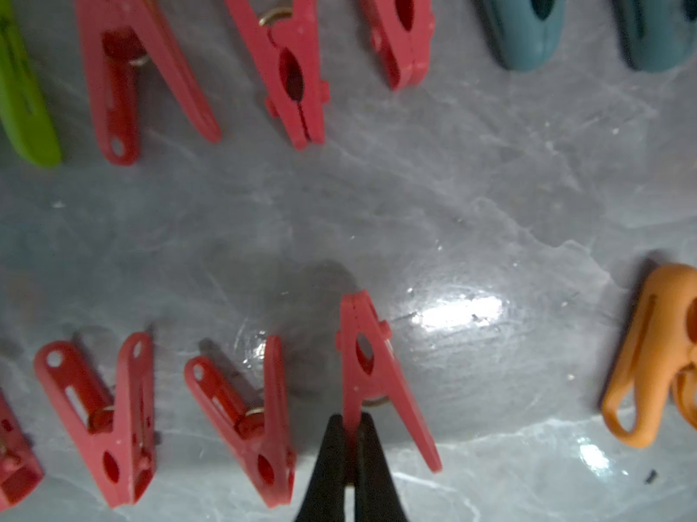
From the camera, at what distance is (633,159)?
93mm

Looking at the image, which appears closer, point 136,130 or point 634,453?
point 136,130

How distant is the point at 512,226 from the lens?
0.317 feet

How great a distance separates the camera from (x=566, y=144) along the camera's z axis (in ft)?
0.302

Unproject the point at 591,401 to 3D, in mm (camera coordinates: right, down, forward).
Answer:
(93, 50, 109)

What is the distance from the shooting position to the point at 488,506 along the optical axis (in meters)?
0.116

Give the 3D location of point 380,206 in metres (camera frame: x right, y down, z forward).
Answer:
(0.010, -0.016, 0.095)

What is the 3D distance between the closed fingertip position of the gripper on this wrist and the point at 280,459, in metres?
0.027

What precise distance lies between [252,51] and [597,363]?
149 mm

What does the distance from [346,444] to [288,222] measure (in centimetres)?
6.4

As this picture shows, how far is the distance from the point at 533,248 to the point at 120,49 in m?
0.134

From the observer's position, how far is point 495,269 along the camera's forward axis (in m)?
0.099

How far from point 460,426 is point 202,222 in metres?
0.115

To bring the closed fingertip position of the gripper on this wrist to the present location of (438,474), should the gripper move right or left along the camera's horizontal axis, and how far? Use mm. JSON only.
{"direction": "right", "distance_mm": 33}

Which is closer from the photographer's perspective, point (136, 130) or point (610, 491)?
point (136, 130)

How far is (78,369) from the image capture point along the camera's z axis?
100 mm

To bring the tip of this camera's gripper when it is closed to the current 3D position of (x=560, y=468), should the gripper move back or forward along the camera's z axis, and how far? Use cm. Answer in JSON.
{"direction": "forward", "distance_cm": 1.8}

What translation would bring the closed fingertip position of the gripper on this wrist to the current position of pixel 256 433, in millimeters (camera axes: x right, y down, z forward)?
(-33, 3, 2)

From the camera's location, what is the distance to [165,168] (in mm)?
92

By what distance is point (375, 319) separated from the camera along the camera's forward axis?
88mm

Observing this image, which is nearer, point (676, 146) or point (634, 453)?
point (676, 146)

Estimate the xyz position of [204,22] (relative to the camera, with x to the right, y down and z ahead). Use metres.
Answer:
(-0.041, -0.064, 0.085)

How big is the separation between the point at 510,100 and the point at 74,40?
0.129 meters

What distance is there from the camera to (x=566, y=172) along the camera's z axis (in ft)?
0.307

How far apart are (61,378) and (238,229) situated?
7.3cm
